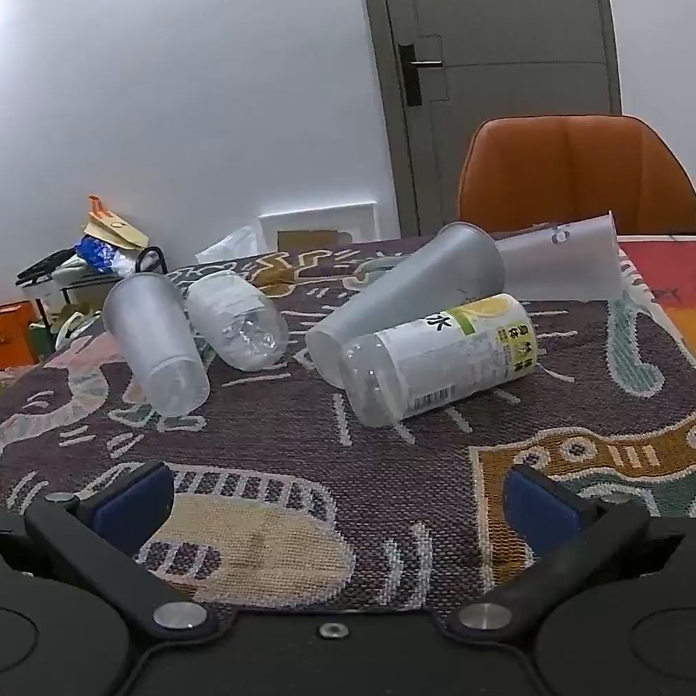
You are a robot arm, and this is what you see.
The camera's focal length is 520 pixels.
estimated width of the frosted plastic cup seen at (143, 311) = 0.06 m
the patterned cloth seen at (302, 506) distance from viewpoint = 0.29 m
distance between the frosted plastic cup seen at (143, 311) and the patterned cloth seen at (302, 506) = 0.24 m
